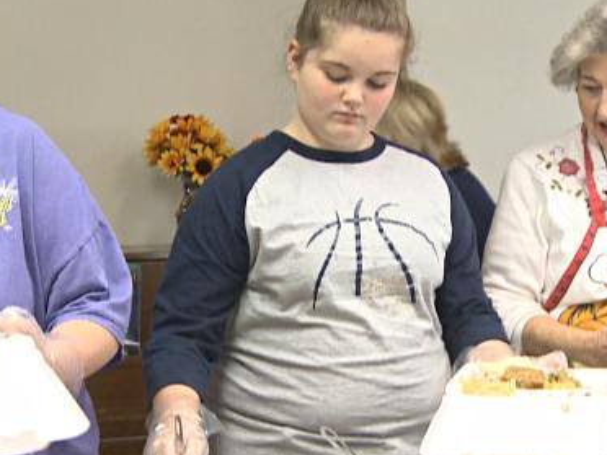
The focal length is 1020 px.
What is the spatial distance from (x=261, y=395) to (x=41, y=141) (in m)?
0.54

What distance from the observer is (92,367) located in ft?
4.54

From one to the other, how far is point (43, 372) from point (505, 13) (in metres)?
2.92

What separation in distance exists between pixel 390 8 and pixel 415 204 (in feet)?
1.06

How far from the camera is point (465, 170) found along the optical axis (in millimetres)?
2423

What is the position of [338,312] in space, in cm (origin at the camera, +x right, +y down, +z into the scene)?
(6, 14, 166)

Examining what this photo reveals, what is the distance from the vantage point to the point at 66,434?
1068mm

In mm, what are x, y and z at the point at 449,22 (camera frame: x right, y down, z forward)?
(507, -720, 3682)

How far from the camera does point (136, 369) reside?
3.37m

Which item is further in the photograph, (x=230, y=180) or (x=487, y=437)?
(x=230, y=180)

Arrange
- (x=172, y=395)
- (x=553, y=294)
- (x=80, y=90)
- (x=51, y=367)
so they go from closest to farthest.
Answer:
(x=51, y=367) → (x=172, y=395) → (x=553, y=294) → (x=80, y=90)

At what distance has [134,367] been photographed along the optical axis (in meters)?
3.37

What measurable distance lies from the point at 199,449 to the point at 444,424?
1.08 feet

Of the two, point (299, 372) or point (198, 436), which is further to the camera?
point (299, 372)

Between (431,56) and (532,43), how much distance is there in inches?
14.9

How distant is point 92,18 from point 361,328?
2420 mm

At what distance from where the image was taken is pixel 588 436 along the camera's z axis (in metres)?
1.31

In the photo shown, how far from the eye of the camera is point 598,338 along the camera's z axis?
1806 millimetres

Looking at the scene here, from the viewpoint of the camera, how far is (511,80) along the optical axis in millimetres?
3763

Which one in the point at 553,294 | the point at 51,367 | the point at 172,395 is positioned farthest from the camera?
the point at 553,294

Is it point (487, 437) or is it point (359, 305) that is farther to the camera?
point (359, 305)

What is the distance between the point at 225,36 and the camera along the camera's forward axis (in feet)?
12.7

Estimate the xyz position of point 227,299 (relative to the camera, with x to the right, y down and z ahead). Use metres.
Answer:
(-0.12, 0.12, 1.67)
